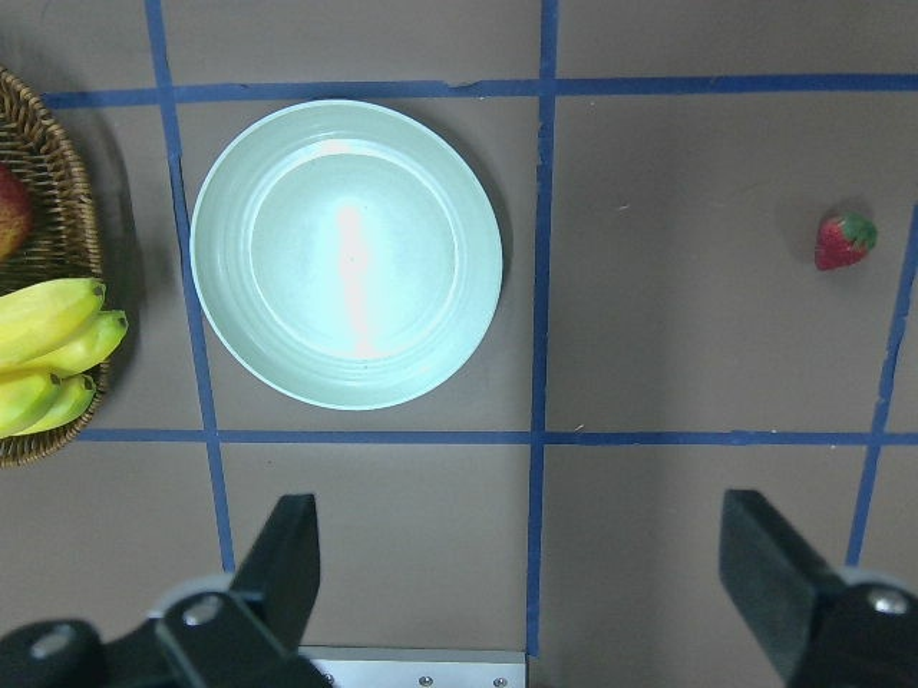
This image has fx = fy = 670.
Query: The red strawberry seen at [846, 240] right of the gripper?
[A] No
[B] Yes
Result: [B]
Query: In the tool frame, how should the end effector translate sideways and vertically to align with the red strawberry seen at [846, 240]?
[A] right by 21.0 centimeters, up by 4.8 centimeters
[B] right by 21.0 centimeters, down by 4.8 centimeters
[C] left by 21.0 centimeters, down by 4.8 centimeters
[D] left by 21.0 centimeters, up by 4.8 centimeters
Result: [A]
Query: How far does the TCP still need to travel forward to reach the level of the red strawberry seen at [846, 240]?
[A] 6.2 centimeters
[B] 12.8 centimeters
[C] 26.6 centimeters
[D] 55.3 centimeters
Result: [C]
